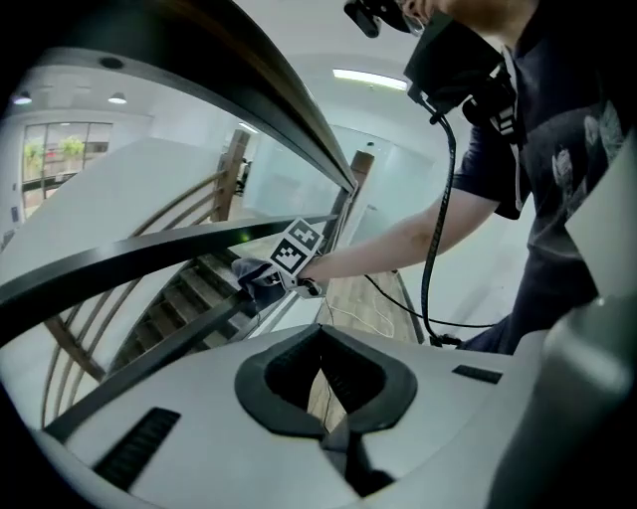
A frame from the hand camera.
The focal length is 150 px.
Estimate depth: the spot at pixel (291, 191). 3.15 metres
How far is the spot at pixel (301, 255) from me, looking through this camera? 0.25 metres
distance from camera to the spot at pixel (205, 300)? 1.18 metres
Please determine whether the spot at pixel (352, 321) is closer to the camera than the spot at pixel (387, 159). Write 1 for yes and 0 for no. 1
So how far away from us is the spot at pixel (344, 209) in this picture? 0.96 metres
